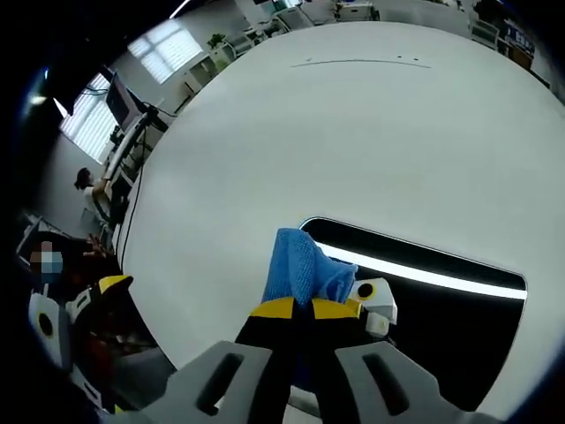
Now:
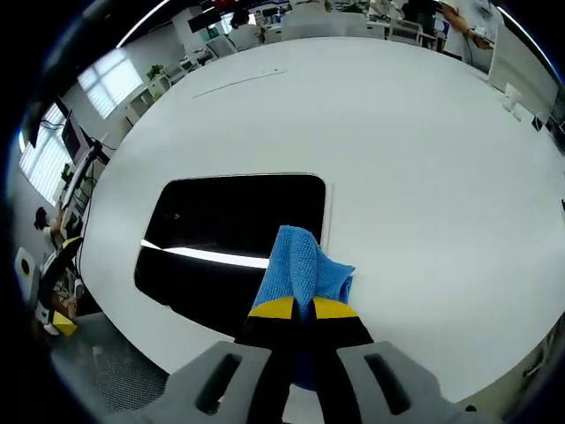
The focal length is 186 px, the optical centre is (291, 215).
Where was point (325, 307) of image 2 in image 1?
on the gripper
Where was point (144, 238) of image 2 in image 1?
hidden
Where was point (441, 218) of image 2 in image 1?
out of view
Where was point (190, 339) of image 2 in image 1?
out of view
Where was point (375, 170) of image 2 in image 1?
out of view
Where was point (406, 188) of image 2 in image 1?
out of view
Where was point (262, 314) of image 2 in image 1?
on the gripper
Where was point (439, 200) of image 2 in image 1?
out of view
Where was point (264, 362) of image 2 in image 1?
on the gripper
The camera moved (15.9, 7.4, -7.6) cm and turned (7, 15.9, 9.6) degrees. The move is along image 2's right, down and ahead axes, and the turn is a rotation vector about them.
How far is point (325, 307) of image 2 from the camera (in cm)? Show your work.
Match in image 1: it moves with the camera, so can't triangulate
Depth by eye ≈ 9.0 cm
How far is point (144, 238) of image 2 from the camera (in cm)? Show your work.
Match in image 1: hidden, so can't triangulate
Depth by eye ≈ 19.5 cm
